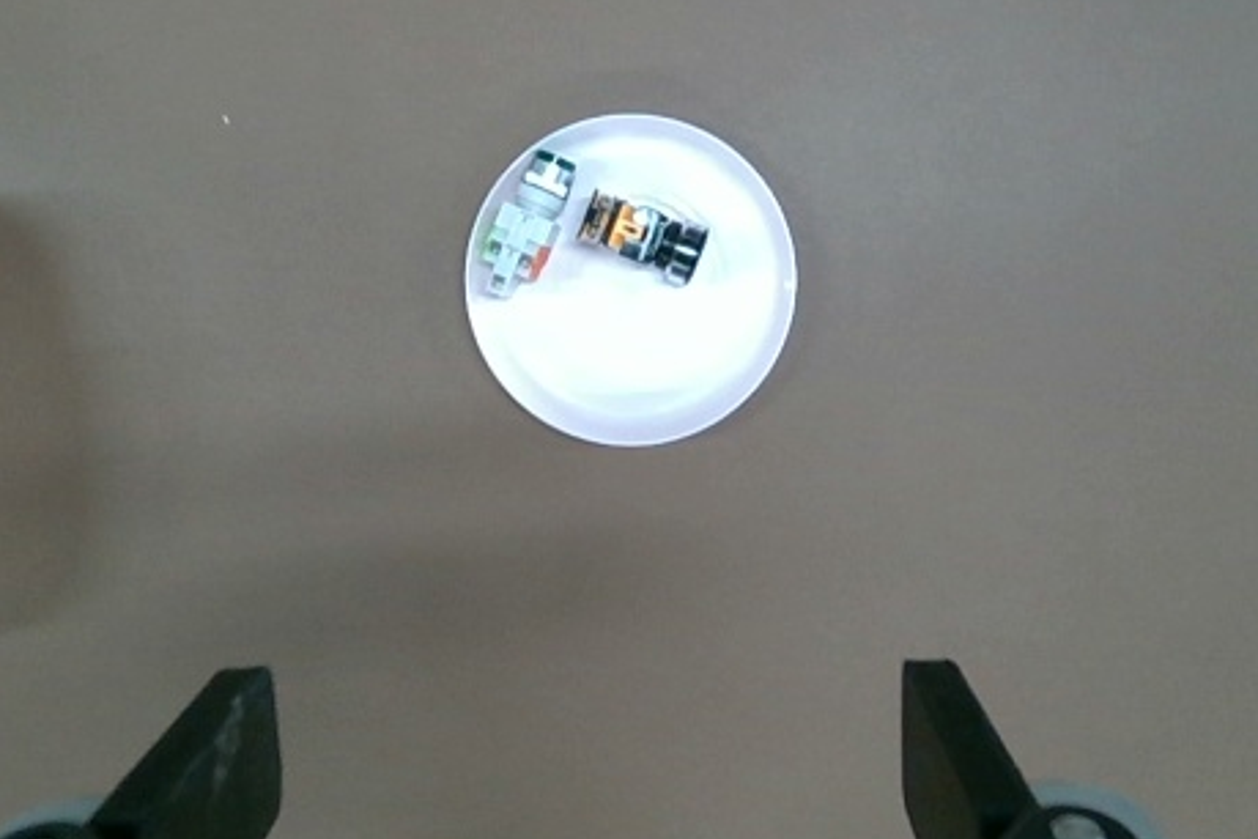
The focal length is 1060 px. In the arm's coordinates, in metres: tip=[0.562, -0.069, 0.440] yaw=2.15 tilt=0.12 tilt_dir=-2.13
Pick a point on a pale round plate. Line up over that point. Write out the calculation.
Pale round plate: at (612, 355)
Spot straight below the gripper: (671, 394)
Gap right in the picture ≈ -0.033 m
Gap up in the picture ≈ 0.023 m
Picture right, in the arm's axes = (cos(yaw), sin(yaw)) = (cos(2.15), sin(2.15)) = (-0.547, 0.837)
Picture up, in the arm's axes = (-sin(yaw), cos(yaw)) = (-0.837, -0.547)
Move = gap right × picture right + gap up × picture up = -0.033 × (-0.547, 0.837) + 0.023 × (-0.837, -0.547) = (-0.001, -0.040) m
Target = tip + move = (0.562, -0.069) + (-0.001, -0.040) = (0.561, -0.109) m
Length of the move = √((-0.001)² + (-0.040)²) = 0.040 m
Lined up before moving (within 0.02 m)? 0.040 ≥ 0.02, so no
